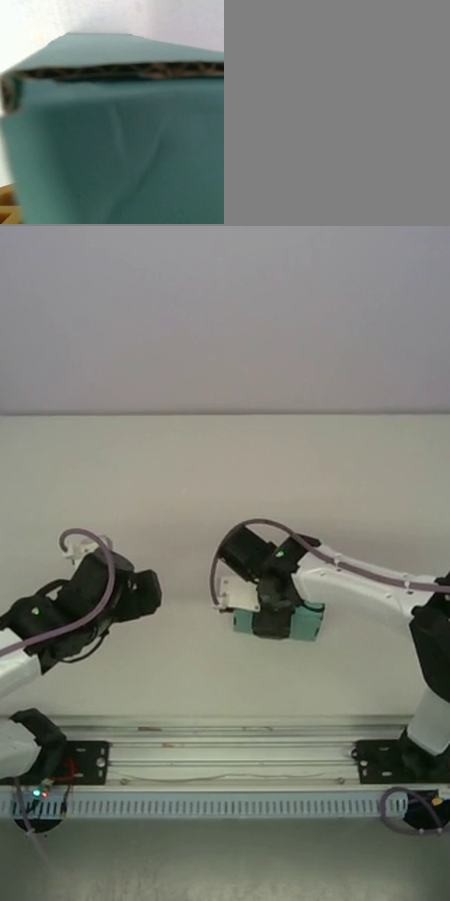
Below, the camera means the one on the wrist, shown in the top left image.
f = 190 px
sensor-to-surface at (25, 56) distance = 11.4 centimetres
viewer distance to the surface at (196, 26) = 12.1 centimetres
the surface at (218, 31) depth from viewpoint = 12.4 centimetres
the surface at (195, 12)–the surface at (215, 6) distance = 1.5 centimetres
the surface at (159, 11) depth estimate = 11.4 centimetres
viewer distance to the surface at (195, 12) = 11.7 centimetres
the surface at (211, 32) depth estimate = 12.4 centimetres
